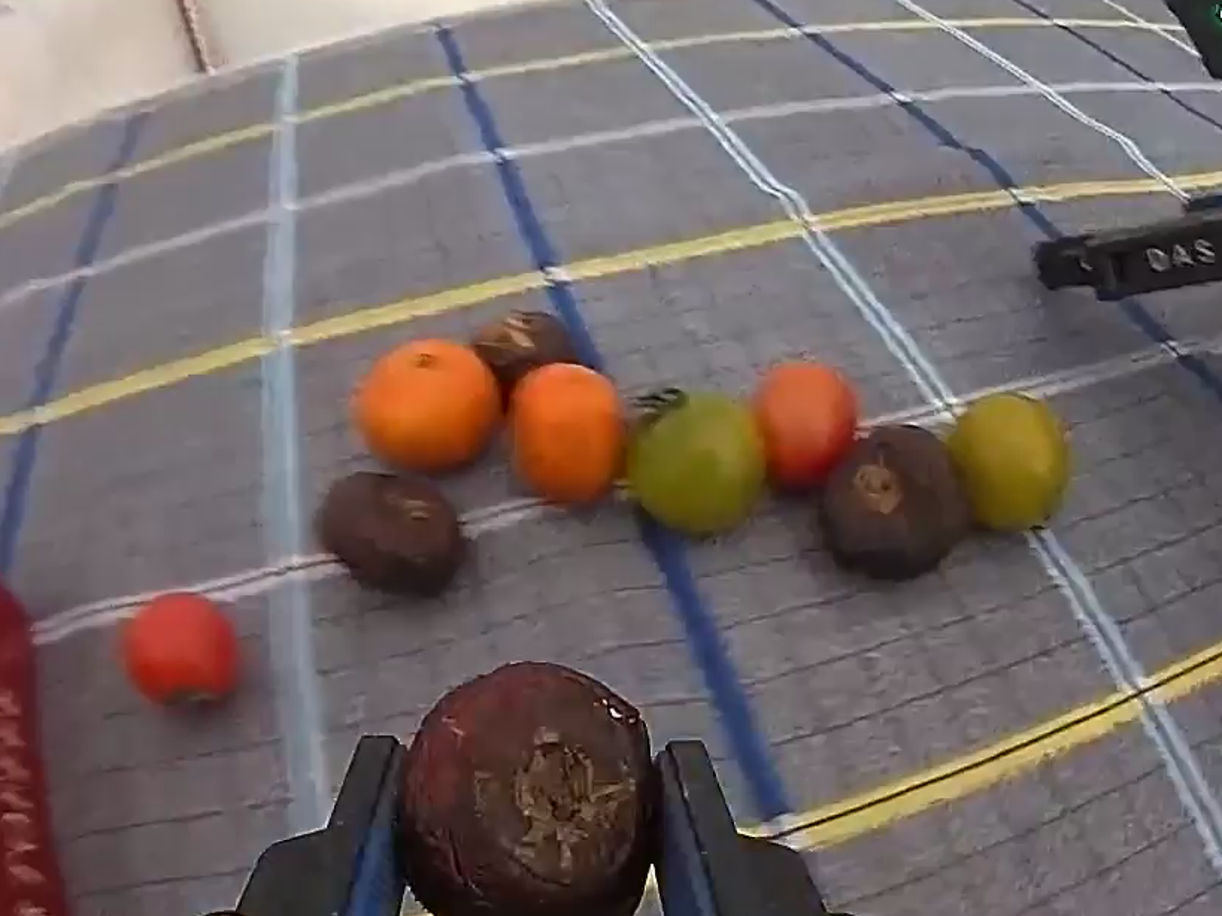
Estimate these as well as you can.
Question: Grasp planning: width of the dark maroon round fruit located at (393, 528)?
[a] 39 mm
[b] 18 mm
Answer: [a]

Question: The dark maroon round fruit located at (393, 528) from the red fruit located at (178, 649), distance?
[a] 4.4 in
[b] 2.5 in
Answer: [b]

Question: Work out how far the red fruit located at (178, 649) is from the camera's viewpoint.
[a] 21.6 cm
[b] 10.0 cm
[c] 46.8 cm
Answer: [a]

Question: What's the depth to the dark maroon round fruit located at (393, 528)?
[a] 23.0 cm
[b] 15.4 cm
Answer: [a]

